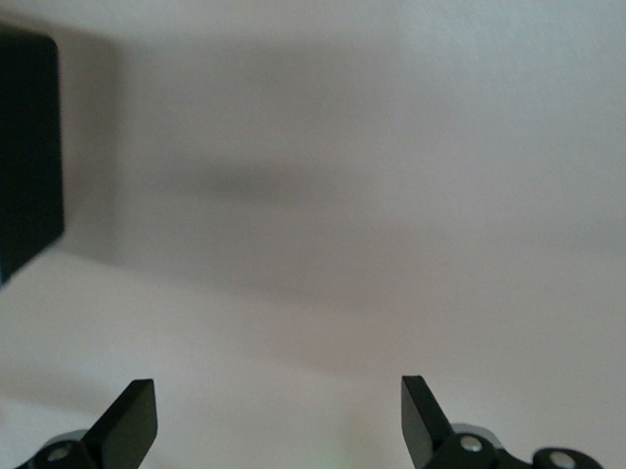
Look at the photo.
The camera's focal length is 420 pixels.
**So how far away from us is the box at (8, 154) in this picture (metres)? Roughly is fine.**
0.35 m

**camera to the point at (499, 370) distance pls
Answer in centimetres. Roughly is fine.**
46 cm

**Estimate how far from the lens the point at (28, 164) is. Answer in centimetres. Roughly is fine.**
38 cm

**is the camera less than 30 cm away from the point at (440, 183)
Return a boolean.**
False

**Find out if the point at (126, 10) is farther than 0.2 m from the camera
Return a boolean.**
True

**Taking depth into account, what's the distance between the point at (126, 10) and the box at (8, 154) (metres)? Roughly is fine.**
0.16 m

